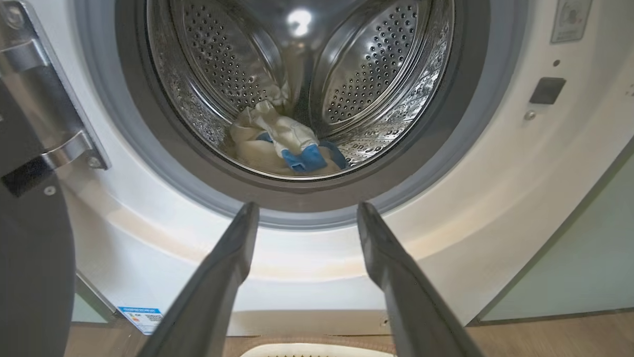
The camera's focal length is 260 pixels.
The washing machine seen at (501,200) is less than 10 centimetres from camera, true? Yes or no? no
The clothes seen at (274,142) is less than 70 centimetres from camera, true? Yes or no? yes
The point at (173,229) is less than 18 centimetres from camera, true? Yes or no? no
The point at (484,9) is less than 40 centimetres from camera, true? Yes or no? yes
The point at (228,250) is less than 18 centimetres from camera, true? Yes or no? yes
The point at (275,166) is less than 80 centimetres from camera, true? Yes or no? yes
